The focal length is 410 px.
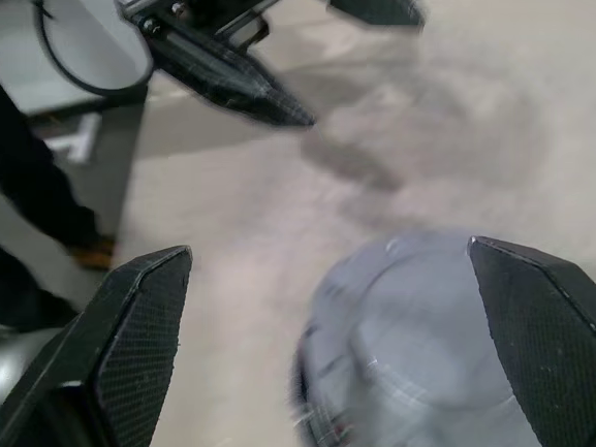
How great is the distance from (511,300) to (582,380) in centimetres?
2.2

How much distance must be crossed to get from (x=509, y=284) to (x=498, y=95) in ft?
0.725

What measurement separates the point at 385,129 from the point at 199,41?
149 mm

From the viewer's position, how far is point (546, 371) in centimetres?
7.2

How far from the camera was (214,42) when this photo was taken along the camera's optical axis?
15.5 cm

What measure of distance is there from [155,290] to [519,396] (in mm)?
73

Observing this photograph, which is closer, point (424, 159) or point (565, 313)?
point (565, 313)

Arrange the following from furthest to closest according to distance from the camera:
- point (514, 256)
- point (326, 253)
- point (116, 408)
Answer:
point (326, 253) → point (514, 256) → point (116, 408)

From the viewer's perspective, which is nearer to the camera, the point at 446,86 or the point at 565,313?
the point at 565,313

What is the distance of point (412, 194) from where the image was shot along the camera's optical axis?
234 millimetres

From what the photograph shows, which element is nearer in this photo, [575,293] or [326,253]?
[575,293]

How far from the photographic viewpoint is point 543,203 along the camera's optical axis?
21.3cm

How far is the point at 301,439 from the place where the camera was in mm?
152

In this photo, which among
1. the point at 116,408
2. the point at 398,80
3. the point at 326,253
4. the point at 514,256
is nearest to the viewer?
the point at 116,408

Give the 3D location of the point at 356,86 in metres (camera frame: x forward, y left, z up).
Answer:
(0.298, -0.043, 0.101)

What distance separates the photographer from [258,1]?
188mm

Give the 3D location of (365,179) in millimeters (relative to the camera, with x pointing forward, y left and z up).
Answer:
(248, -40, 27)

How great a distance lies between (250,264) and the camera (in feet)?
0.733

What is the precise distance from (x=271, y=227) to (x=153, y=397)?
16.8 cm

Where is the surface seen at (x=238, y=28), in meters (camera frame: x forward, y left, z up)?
(0.184, 0.028, 0.089)

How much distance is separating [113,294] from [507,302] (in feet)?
0.257

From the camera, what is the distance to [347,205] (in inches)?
9.38

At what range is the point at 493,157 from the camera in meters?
0.238
